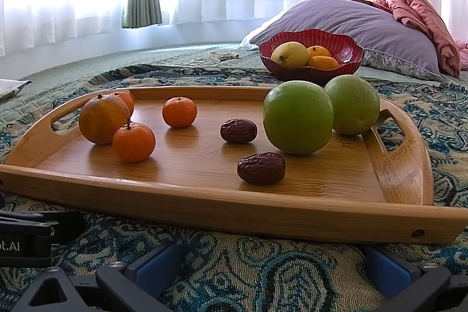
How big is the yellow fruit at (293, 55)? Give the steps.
Actual size ≈ 6.4 cm
Opposite edges: (276, 47), (307, 61)
Size in the image = √((307 − 276)² + (61 − 47)²) = 34 px
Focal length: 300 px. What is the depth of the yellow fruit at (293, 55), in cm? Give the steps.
Depth = focal length × actual size ÷ size in the image = 300 × 6.4 ÷ 34 = 56.5 cm
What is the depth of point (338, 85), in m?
0.258
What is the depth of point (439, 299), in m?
0.073
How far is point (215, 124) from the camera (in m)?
0.295
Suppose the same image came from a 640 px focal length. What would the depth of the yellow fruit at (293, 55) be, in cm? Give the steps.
Depth = focal length × actual size ÷ size in the image = 640 × 6.4 ÷ 34 = 120.5 cm
